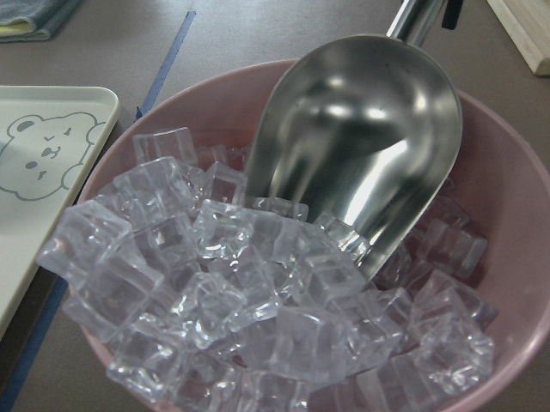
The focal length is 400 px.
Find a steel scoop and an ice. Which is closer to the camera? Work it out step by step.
Steel scoop: pixel (357, 137), depth ~ 20.9 cm
Ice: pixel (88, 232), depth ~ 16.2 cm
Compare the depths: 16.2 < 20.9
Answer: ice
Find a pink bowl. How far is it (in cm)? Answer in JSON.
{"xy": [501, 178], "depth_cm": 19.7}
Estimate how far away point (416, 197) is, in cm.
19.3
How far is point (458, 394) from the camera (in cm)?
14.5
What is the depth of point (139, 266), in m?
0.161
